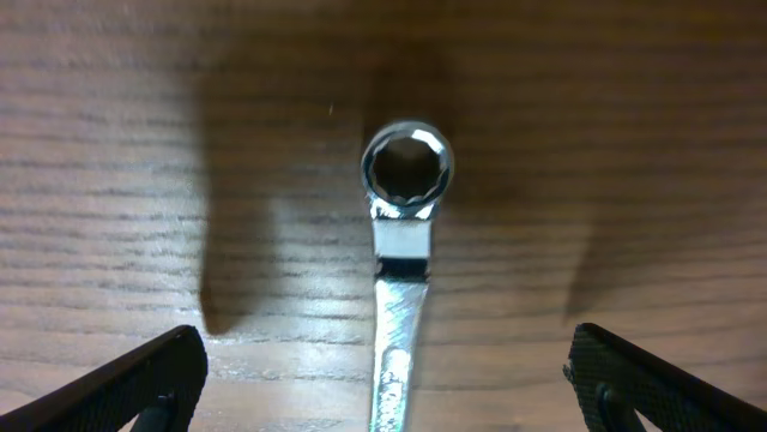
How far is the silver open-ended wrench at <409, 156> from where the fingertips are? 0.049 m in a straight line.
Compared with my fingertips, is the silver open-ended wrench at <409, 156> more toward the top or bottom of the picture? The silver open-ended wrench at <409, 156> is closer to the top edge than the fingertips.
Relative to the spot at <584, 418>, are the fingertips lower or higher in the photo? The fingertips are higher in the photo.
